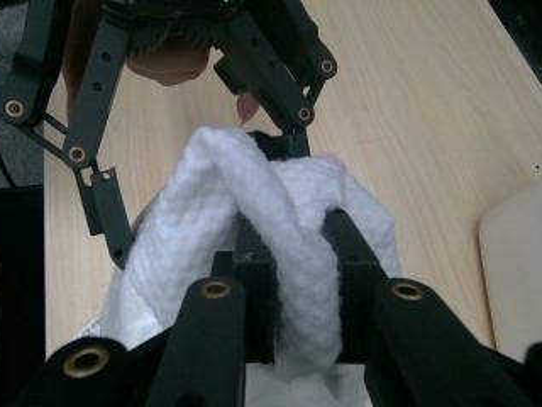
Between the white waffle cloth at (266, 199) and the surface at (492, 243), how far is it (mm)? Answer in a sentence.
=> Going straight from the surface at (492, 243) to the white waffle cloth at (266, 199) covers 346 mm.
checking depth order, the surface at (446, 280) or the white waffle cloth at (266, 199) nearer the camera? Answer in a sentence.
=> The nearer to the camera, of the surface at (446, 280) and the white waffle cloth at (266, 199), is the white waffle cloth at (266, 199).
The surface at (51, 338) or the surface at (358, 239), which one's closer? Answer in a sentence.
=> Depth-wise, of the surface at (358, 239) and the surface at (51, 338), the nearer is the surface at (358, 239).
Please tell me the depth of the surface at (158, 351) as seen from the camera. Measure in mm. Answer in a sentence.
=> Looking through the camera, the surface at (158, 351) is about 64 mm away.
